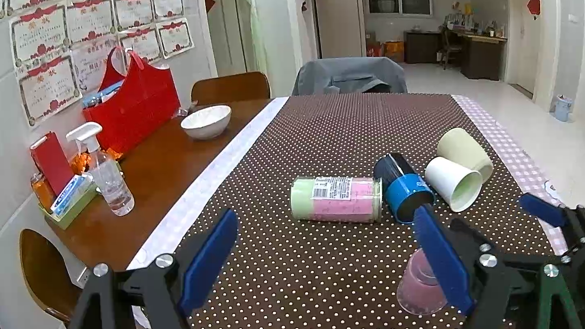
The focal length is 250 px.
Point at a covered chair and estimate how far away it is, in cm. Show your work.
Pixel: (349, 76)
Opposite edges: (296, 77), (404, 74)
Span in the image = √((404 - 296)² + (77 - 74)²) = 108 px
Real span ≈ 50.2 cm
Depth = focal length × real span / span in the image = 250 × 50.2 / 108 = 116.2 cm
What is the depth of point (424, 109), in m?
0.73
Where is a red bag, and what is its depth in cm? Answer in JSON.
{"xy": [132, 106], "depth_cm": 70.2}
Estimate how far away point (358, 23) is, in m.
3.57
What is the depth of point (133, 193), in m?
0.48
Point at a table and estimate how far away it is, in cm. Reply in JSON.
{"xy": [160, 163], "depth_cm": 59.8}
